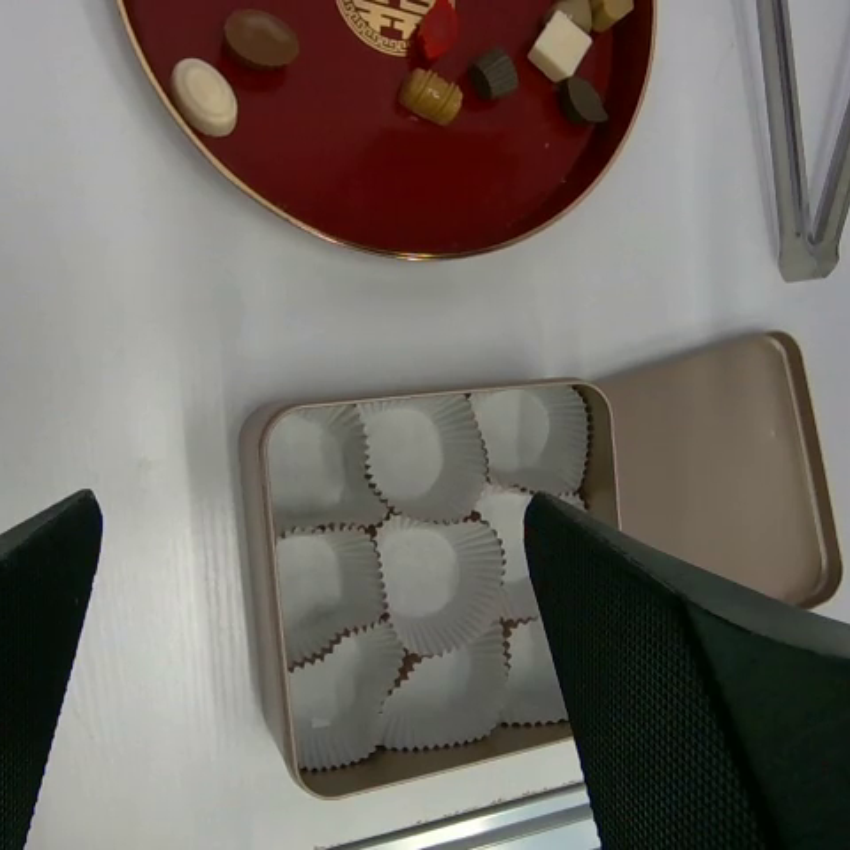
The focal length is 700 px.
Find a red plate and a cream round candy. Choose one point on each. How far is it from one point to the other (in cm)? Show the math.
Red plate: pixel (323, 149), depth ≈ 35.9 cm
Cream round candy: pixel (202, 92), depth ≈ 33.0 cm
Offset in the image plane ≈ 5.9 cm
Depth offset = 35.9 − 33.0 = 2.9 cm
Distance = √(offset in the image plane² + depth offset²) = √(5.9² + 2.9²) = 6.6 cm
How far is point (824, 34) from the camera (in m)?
0.456
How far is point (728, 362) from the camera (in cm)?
43.8
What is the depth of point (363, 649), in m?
0.354
